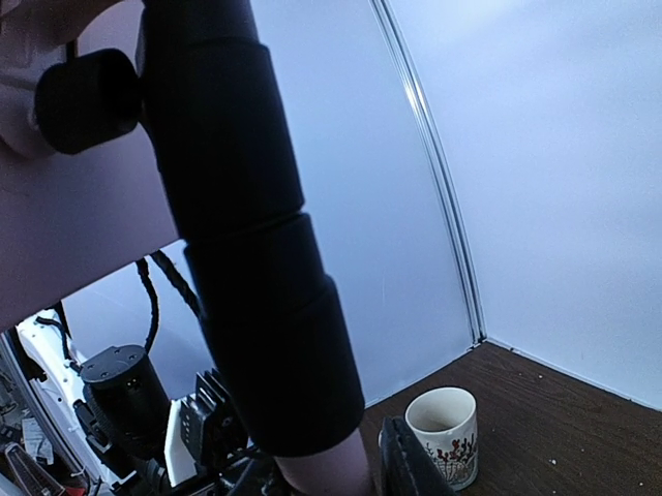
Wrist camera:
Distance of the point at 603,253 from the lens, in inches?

Around 16.6 inches.

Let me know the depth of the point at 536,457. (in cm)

Maybe 39.0 centimetres.

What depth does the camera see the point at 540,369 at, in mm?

It's roughly 576 millimetres from the lens.

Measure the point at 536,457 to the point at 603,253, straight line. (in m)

That's roughly 0.319 metres.

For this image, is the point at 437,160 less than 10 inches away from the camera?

No.

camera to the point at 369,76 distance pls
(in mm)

It's 690 millimetres away.

